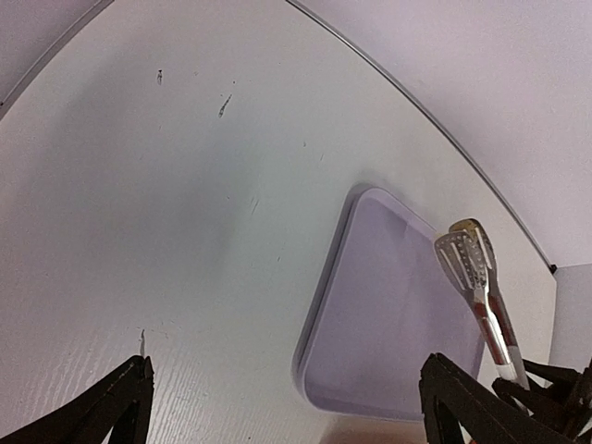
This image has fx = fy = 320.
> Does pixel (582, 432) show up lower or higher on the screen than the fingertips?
lower
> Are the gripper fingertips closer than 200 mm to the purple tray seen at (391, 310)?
no
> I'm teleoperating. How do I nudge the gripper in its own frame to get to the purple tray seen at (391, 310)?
right: 108 mm, then down: 129 mm, then forward: 172 mm
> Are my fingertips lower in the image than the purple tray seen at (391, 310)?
yes
